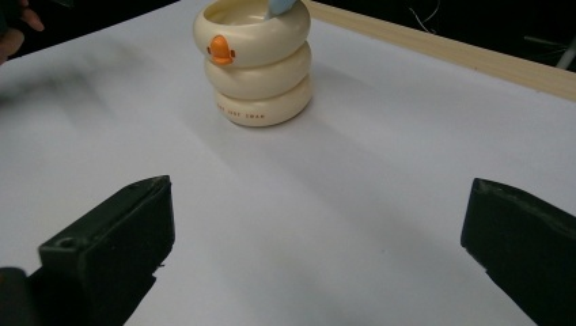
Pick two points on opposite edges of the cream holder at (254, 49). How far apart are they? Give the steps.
True span ≈ 9.4 cm
Opposite edges: (205, 64), (309, 60)
Span in pixels = √((309 - 205)² + (64 - 60)²) = 104 px
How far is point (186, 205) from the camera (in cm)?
24.0
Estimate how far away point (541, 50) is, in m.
1.317
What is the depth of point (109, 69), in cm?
42.0
